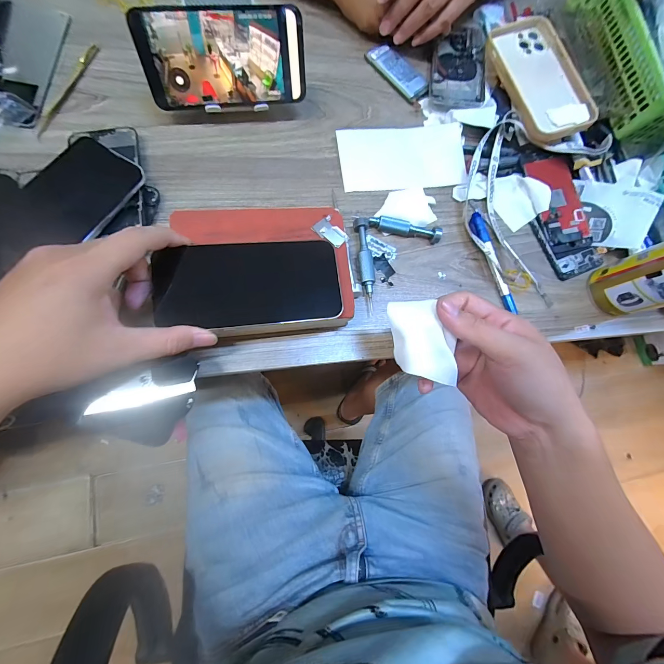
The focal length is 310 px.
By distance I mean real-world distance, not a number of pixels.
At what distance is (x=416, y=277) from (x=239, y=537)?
1.256 feet

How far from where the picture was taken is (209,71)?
31.0cm

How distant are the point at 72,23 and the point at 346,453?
2.275 feet

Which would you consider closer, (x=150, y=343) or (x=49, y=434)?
(x=150, y=343)

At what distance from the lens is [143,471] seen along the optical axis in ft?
3.35

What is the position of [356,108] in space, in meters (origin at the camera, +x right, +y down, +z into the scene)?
(0.030, -0.278, 0.384)

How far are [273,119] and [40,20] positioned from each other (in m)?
0.27

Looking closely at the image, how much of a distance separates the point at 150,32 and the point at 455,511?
25.23 inches

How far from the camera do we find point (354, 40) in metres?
0.40

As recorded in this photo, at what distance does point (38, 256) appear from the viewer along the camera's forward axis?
0.19 meters

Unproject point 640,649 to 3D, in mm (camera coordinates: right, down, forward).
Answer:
(247, 254, 247)

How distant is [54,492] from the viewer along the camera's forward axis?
0.90 m

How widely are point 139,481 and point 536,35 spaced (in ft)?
4.56

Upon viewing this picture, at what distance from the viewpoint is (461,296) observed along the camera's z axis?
0.862 ft

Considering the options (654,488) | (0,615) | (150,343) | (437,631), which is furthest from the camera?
(654,488)

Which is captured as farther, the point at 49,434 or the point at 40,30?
the point at 49,434

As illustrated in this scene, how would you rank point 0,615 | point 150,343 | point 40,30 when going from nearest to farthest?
point 150,343 < point 40,30 < point 0,615

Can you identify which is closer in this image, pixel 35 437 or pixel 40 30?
pixel 40 30

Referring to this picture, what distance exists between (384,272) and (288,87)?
224 mm

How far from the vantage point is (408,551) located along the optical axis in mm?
396

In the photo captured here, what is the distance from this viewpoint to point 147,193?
0.31m

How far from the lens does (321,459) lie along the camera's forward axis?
1.837ft

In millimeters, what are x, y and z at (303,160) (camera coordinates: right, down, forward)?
(-33, -199, 359)
